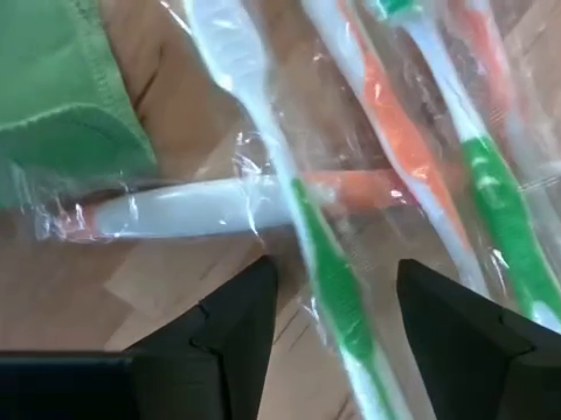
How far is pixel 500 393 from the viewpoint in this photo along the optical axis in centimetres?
5.6

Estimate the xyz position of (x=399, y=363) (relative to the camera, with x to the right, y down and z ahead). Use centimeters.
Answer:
(3.7, 4.8, 11.5)

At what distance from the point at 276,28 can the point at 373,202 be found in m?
0.053

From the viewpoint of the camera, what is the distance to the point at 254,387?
0.267ft

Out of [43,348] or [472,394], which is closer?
[472,394]

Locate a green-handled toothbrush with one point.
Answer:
(326, 263)

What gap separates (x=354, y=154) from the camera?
0.104 m

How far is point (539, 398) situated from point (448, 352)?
0.024m

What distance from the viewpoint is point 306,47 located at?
10.1 cm

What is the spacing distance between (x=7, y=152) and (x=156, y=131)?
0.032m

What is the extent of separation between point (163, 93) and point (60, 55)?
24mm

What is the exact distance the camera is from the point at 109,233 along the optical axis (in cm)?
9.4

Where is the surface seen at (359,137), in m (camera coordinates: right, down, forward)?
(0.022, -0.020, 0.105)

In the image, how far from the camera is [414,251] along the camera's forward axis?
0.365 feet

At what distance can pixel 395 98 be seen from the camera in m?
0.100

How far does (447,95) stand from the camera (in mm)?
102
